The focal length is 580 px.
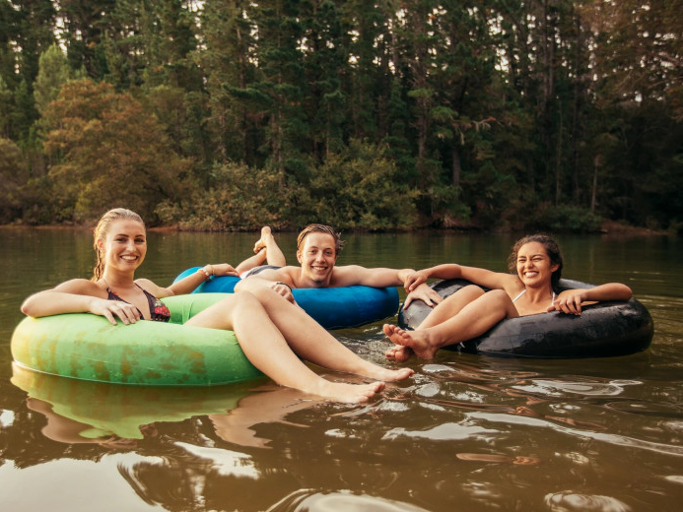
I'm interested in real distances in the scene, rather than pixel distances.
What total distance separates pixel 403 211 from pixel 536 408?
2333cm

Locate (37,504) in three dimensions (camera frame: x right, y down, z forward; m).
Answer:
(-0.92, 0.75, 1.72)

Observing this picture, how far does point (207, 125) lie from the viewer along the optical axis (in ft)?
97.5

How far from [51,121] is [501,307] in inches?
1158

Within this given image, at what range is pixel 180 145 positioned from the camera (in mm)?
29403

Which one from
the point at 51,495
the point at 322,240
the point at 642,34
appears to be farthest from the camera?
the point at 642,34

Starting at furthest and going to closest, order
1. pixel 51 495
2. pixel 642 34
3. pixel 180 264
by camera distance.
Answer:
pixel 642 34, pixel 180 264, pixel 51 495

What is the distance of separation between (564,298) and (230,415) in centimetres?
230

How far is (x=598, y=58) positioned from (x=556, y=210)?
904 cm

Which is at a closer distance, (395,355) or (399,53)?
(395,355)

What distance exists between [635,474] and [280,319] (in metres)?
1.79

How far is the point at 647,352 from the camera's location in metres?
3.91

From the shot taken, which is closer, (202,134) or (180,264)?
(180,264)

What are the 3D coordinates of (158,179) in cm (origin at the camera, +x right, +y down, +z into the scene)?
(-836, -348, 2610)

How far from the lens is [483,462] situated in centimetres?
200

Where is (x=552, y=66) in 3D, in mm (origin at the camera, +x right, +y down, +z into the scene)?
(10939, -9855, 30488)

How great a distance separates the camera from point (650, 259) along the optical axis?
1184 centimetres

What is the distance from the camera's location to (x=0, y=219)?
2772 cm

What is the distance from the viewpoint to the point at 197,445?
7.02ft

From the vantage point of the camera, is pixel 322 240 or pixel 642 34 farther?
pixel 642 34

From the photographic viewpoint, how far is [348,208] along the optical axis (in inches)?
1006

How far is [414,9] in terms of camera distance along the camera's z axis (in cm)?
2707

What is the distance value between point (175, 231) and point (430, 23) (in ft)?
52.3
